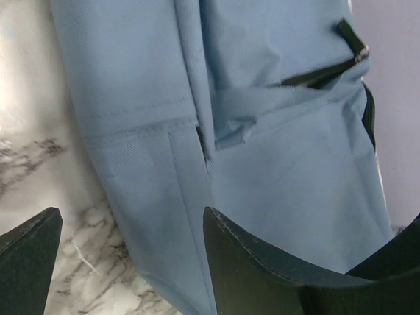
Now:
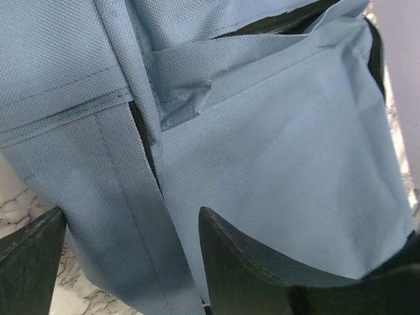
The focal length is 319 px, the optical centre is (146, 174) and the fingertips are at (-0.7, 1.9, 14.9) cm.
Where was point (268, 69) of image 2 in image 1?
[294, 114]
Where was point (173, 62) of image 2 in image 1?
[233, 99]
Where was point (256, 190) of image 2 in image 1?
[275, 210]
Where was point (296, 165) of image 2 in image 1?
[306, 193]
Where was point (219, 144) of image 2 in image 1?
[254, 168]
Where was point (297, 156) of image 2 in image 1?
[307, 187]
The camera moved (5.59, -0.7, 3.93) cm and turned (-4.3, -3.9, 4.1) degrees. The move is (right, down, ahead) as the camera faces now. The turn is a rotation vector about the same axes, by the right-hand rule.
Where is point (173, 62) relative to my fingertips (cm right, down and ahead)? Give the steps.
Match in image 1: (233, 99)
Lens distortion: small
Corrected for the turn = (233, 99) rotated by (4.3, 3.9, -4.1) degrees = (252, 64)
Parallax in x = 252 - 173 = 79 px
Pixels from centre = 252 - 146 = 106 px
Depth = (focal length · move right - pixels from centre · move ahead) / parallax = (319 · 5.59 - 106 · 3.93) / 79 = (1783.21 - 416.58) / 79 = 1366.63 / 79 = 17.3 cm
Right of the camera = (x - centre x) · depth / focal length = (173 - 146) · 17.3 / 319 = 1.5 cm
Down from the camera = (y - centre y) · depth / focal length = (62 - 174) · 17.3 / 319 = -6.1 cm
Offset = (right, down, depth) - fingertips = (1.5, -6.1, 17.3) - (-0.7, 1.9, 14.9) = (2.2, -8.0, 2.4) cm
Between the fingers? no
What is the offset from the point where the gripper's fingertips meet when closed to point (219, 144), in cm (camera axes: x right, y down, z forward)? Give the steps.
Match in image 1: (254, 168)
Lens distortion: small
Corrected for the turn = (254, 168) rotated by (4.3, 3.9, -4.1) degrees = (278, 135)
Parallax in x = 278 - 219 = 59 px
Pixels from centre = 278 - 146 = 132 px
Depth = (focal length · move right - pixels from centre · move ahead) / parallax = (319 · 5.59 - 132 · 3.93) / 59 = (1783.21 - 518.76) / 59 = 1264.45 / 59 = 21.4 cm
Right of the camera = (x - centre x) · depth / focal length = (219 - 146) · 21.4 / 319 = 4.9 cm
Down from the camera = (y - centre y) · depth / focal length = (144 - 174) · 21.4 / 319 = -2.0 cm
Offset = (right, down, depth) - fingertips = (4.9, -2.0, 21.4) - (-0.7, 1.9, 14.9) = (5.6, -3.9, 6.5) cm
Between the fingers? no
